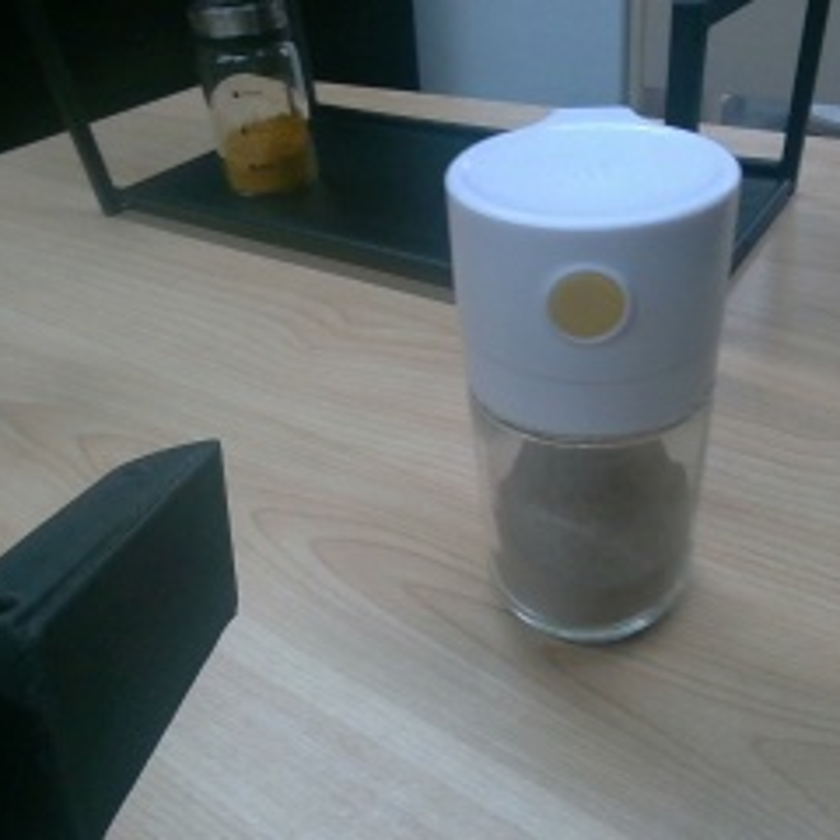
> From this photo, how wide is the brown-spice shaker, in centimeters? Just the number.
5.9
> What's the overall length of the brown-spice shaker, in centimeters? Just the number.
14.8
> Camera distance of the brown-spice shaker, in centimeters? Just the number.
16.4
